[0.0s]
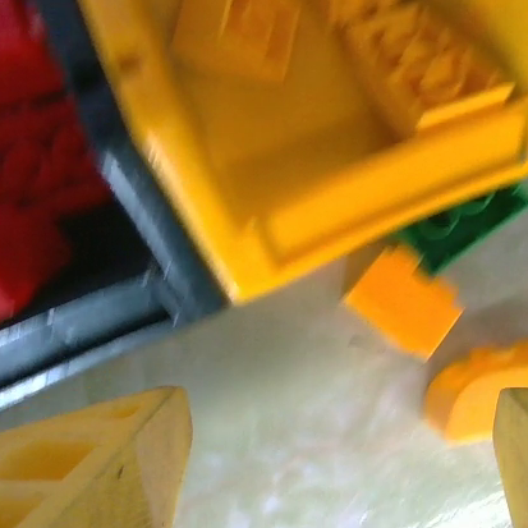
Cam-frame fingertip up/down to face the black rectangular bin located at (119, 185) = up
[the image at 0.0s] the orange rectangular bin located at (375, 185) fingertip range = 2.7 in
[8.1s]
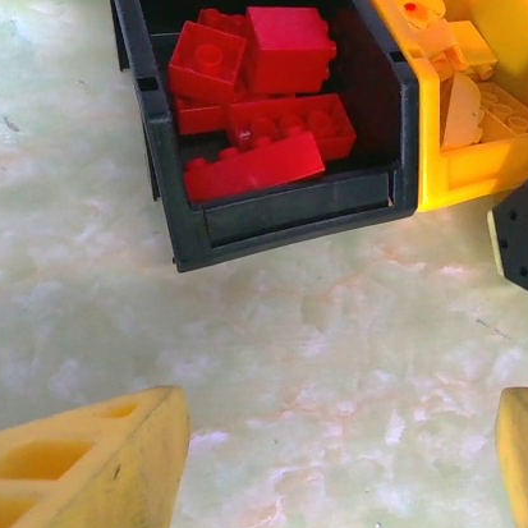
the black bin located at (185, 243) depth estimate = 7.8 in
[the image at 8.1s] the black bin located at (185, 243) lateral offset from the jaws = left: 2.5 in
